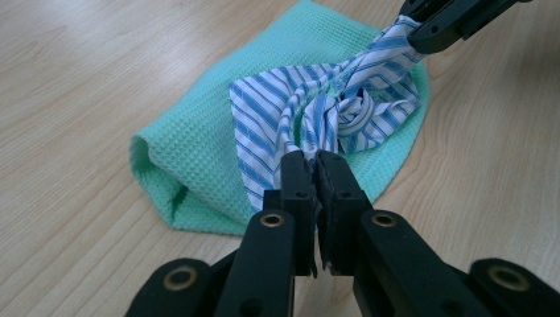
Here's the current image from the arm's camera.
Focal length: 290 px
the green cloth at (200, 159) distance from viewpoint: 0.133 meters
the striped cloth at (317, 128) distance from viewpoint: 0.134 meters
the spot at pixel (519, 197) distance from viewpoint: 0.144 meters
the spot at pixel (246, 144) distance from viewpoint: 0.134 meters
